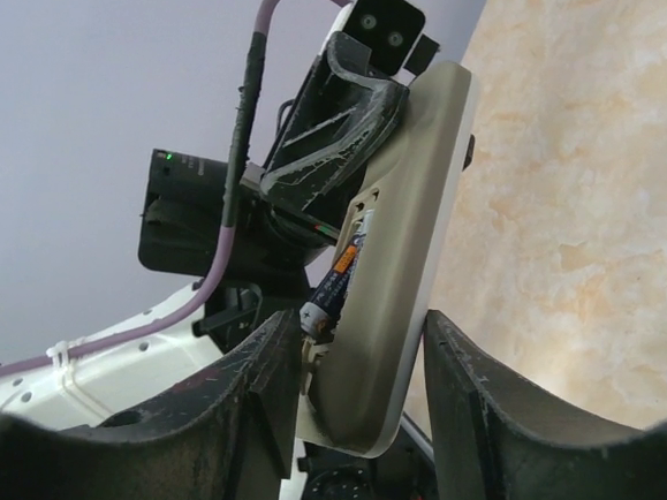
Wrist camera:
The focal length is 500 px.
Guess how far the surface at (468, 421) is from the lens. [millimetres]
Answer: 71 millimetres
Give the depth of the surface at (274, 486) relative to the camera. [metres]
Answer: 0.101 metres
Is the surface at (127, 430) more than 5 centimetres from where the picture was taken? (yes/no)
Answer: yes
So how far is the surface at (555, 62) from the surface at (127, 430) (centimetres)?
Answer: 60.2 centimetres
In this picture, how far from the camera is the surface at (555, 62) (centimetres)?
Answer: 54.4 centimetres
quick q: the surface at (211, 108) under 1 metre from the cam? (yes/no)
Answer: yes
